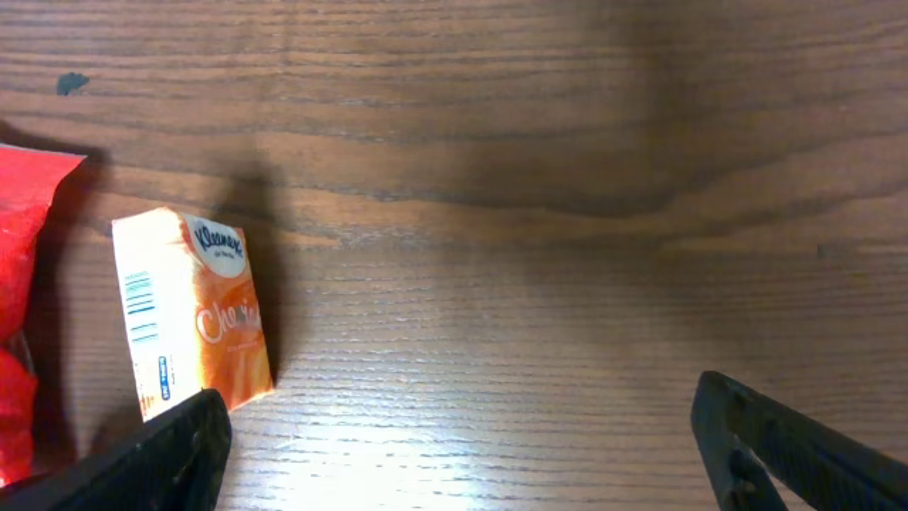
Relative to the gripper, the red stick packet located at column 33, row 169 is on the left.
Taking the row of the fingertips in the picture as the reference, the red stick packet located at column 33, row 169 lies above it.
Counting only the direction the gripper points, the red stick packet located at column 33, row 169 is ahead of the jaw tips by 0.12 m.
